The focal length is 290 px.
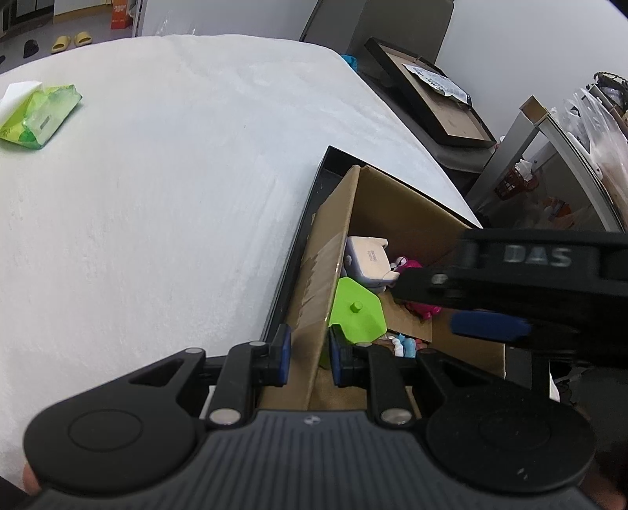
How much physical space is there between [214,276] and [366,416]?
187mm

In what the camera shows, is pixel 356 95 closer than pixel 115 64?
No

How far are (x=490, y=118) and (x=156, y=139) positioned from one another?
3.090ft

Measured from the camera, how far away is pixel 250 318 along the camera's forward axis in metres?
0.218

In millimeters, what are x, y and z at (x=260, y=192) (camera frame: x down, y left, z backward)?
(-69, 50, -283)

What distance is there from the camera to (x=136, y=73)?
311mm

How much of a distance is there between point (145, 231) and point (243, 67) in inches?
14.00

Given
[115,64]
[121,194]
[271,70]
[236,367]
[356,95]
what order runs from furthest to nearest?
[356,95] → [271,70] → [115,64] → [121,194] → [236,367]

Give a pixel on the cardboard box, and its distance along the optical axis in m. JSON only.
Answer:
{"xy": [314, 290], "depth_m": 0.164}

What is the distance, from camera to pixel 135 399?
58mm

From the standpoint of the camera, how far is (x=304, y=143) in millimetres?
349

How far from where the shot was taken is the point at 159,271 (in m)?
0.206

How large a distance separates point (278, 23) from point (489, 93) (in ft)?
3.763

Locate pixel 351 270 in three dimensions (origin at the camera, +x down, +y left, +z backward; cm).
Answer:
(0.6, -3.1, -22.0)

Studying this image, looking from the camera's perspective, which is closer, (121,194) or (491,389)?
(491,389)

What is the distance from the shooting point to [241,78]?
1.256 ft

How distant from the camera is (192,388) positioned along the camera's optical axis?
7.6 centimetres

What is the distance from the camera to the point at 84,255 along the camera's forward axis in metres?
0.185
